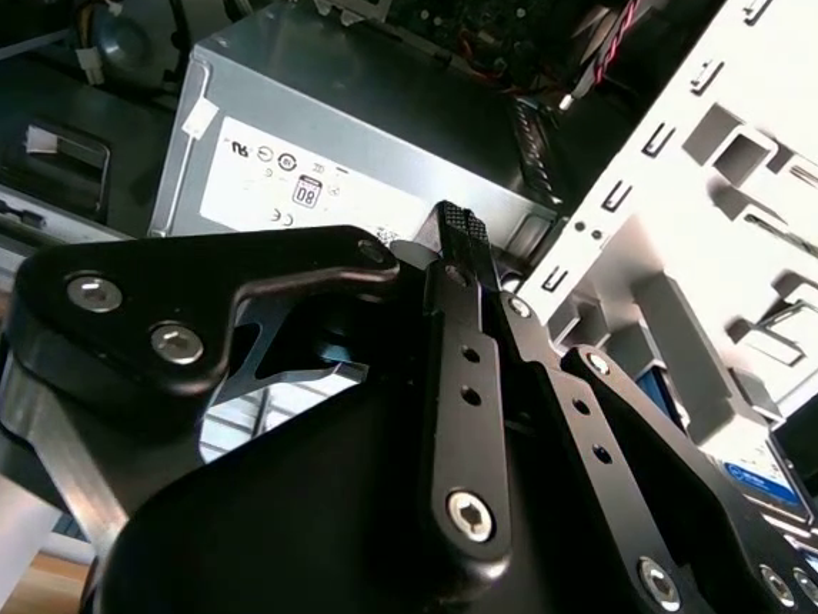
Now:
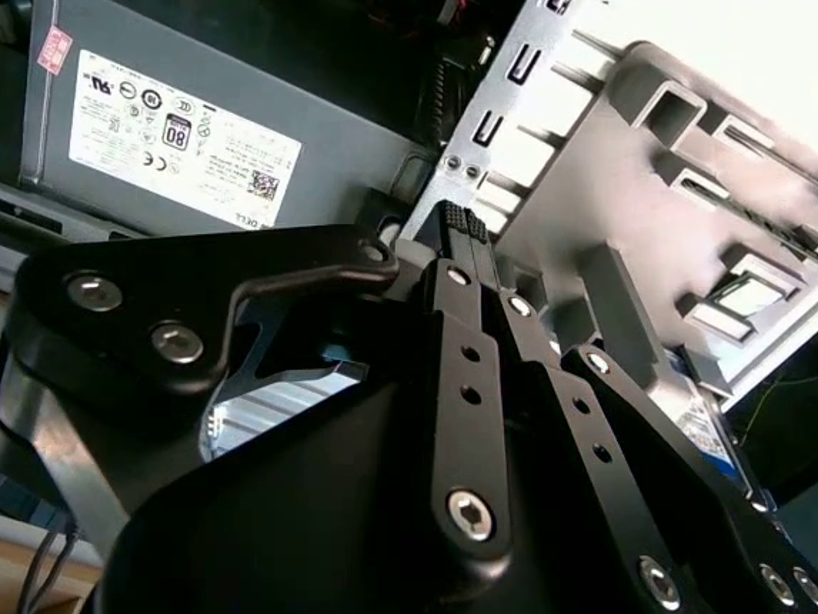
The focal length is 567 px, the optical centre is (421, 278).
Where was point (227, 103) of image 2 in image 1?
[358, 165]
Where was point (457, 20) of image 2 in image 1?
[590, 93]
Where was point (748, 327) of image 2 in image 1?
[798, 352]
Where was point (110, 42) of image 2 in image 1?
[252, 109]
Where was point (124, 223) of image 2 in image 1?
hidden
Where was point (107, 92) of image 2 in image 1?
[245, 155]
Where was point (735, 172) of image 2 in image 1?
[797, 208]
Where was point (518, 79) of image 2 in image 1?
[651, 152]
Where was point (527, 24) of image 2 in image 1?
[666, 105]
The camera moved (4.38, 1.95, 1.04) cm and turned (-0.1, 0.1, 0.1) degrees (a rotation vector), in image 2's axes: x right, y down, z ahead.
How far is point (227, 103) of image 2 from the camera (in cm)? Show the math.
Match in image 1: (358, 165)
Lens distortion: small
Without the rotation = (358, 165) rotated by (0.1, -0.1, -0.1) degrees = (357, 164)
Shift in x = 357 - 227 = 130 px
Pixels from centre = 357 - 421 = -64 px
Depth = (focal length * move right - pixels from centre * move ahead) / shift = (567 * 4.38 - (-64) * 1.04) / 130 = (2483.46 - (-66.56)) / 130 = 2550.02 / 130 = 19.6 cm
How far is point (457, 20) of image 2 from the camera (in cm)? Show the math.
Match in image 1: (590, 93)
Lens distortion: small
Without the rotation = (590, 93) rotated by (0.1, -0.1, -0.1) degrees = (589, 92)
Shift in x = 589 - 457 = 132 px
Pixels from centre = 589 - 421 = 168 px
Depth = (focal length * move right - pixels from centre * move ahead) / shift = (567 * 4.38 - 168 * 1.04) / 132 = (2483.46 - 174.72) / 132 = 2308.74 / 132 = 17.5 cm
